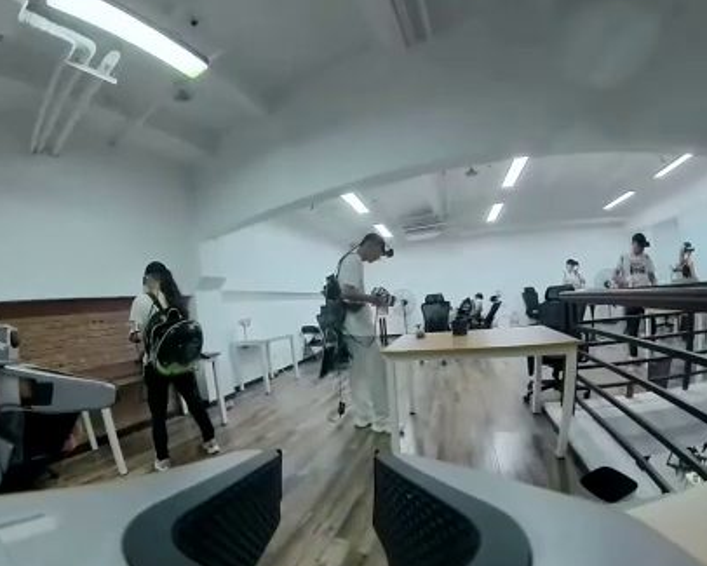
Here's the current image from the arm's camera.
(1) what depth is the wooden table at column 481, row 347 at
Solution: The wooden table at column 481, row 347 sits about 1.41 metres away.
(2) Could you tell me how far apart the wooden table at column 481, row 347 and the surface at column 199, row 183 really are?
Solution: Looks like 3.43 metres.
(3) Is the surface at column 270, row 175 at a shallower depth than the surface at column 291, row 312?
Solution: yes
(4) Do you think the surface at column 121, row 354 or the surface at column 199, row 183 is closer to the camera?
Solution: It looks like the surface at column 121, row 354 is nearer.
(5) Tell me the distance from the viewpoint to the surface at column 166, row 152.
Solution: Roughly 2.54 metres.
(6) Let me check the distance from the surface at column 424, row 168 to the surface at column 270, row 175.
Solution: 1.46 metres
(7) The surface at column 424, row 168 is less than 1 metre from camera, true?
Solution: no
